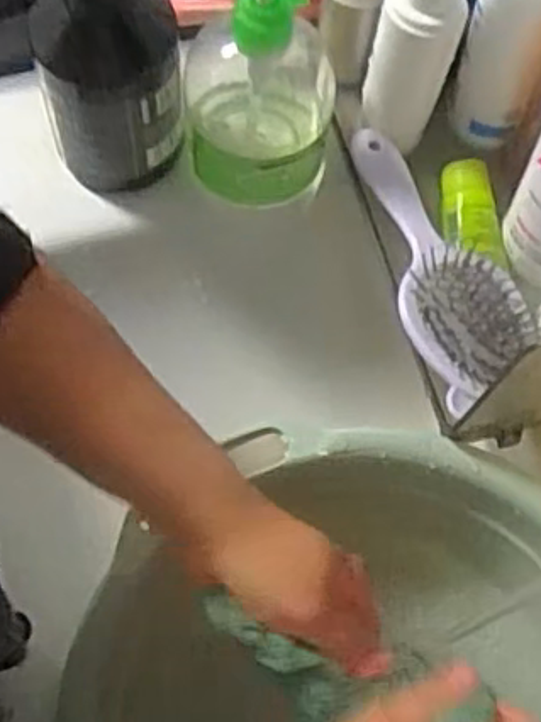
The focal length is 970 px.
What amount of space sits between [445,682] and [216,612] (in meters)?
0.107

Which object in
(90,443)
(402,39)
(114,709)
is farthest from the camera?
(402,39)

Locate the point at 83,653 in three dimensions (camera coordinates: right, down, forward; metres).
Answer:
(-0.091, 0.143, 0.470)

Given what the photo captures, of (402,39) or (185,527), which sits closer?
(185,527)

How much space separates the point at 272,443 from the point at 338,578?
90 mm

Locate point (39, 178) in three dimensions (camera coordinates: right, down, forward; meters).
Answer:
(-0.138, -0.109, 0.591)

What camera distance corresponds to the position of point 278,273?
608 millimetres

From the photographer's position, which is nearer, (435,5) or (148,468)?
(148,468)

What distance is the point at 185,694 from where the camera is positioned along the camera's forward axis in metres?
0.460

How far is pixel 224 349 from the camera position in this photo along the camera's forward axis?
618mm

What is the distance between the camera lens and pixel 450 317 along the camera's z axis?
1.666 ft

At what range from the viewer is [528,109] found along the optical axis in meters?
0.549

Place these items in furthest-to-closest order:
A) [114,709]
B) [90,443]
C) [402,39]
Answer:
[402,39], [114,709], [90,443]

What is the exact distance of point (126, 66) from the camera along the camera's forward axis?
0.500 meters

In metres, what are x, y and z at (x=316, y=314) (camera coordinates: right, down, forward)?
(0.029, -0.029, 0.612)

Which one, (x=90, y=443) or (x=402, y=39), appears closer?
(x=90, y=443)

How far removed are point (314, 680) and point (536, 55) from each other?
34.1cm

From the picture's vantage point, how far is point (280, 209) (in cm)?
59.4

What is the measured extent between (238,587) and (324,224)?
0.258 m

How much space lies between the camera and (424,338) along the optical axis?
1.668 ft

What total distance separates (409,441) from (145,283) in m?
0.207

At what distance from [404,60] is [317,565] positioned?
28.2cm

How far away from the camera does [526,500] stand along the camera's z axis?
49.1cm
